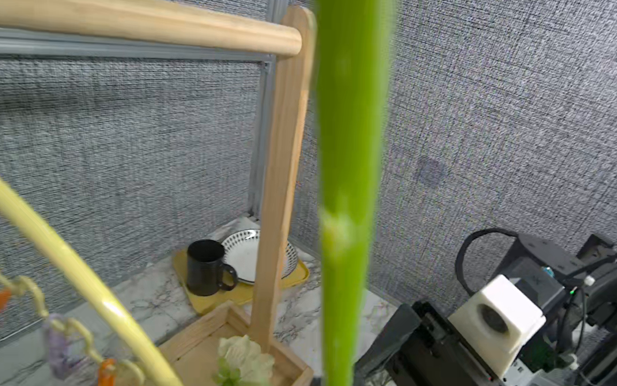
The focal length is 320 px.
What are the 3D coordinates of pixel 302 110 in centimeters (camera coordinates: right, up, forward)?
(-0.5, 9.9, 42.0)

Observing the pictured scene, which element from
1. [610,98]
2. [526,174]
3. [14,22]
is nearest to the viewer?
[14,22]

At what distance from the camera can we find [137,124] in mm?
683

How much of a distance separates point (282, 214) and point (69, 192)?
0.431 metres

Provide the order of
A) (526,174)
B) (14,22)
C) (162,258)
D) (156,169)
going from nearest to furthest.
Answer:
(14,22)
(526,174)
(156,169)
(162,258)

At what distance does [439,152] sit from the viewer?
0.730 meters

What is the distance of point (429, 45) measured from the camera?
2.245 ft

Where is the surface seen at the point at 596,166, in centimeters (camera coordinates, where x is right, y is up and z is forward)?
(56.0, 4.8, 57.8)

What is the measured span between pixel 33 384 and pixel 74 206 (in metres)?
0.287

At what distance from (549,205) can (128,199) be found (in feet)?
2.986

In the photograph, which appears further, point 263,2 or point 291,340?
point 263,2

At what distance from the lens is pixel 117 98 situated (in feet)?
2.076

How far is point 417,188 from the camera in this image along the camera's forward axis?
0.782m

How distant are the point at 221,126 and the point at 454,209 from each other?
2.062 feet

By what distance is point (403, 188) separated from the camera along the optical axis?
2.630ft

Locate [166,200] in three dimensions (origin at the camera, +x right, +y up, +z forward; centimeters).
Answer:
(-34.7, -2.1, 80.9)

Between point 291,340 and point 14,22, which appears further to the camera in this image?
point 291,340

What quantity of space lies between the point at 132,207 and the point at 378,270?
2.141 feet

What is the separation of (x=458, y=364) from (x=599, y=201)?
609 mm

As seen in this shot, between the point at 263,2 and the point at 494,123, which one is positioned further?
the point at 263,2

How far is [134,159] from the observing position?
703 mm

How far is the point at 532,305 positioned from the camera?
177 mm

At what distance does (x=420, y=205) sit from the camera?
31.05 inches
